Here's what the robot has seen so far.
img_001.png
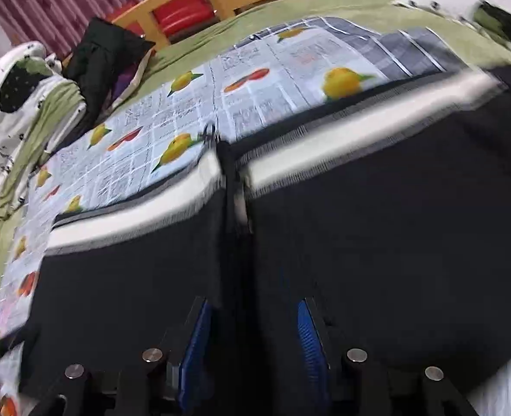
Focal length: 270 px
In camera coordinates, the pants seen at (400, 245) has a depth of sixteen centimetres.
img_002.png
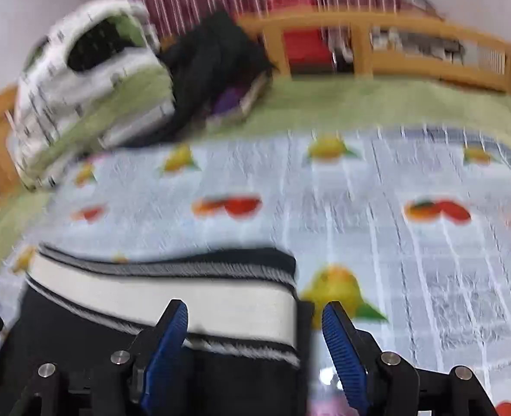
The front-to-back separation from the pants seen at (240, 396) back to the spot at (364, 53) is sixty centimetres.
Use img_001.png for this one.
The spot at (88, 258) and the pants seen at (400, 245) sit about twenty-nine centimetres from each other.
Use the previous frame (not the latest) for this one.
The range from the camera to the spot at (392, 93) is twenty-two centimetres.
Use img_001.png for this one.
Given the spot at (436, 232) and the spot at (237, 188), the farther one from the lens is the spot at (237, 188).
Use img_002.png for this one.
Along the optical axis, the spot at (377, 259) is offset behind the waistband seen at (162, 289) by six centimetres.
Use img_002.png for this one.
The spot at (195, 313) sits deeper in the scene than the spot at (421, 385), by eight centimetres.
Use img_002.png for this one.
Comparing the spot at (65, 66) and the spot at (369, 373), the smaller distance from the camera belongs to the spot at (369, 373).
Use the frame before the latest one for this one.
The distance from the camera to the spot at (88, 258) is twenty-four centimetres.
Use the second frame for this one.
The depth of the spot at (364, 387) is six centimetres.
